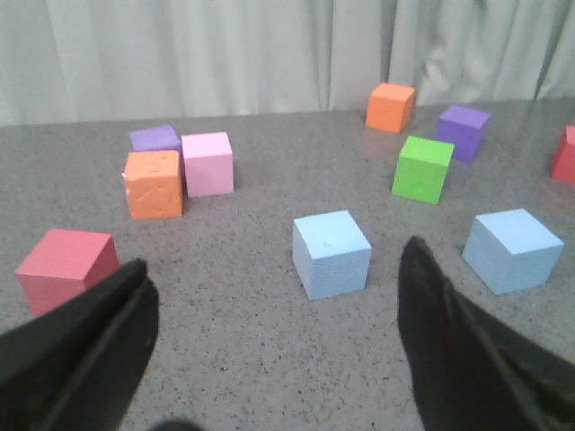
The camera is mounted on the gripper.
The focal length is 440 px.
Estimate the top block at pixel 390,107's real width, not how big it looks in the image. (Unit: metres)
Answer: Somewhere near 0.073 metres.
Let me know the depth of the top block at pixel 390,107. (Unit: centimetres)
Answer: Approximately 72.0 centimetres.
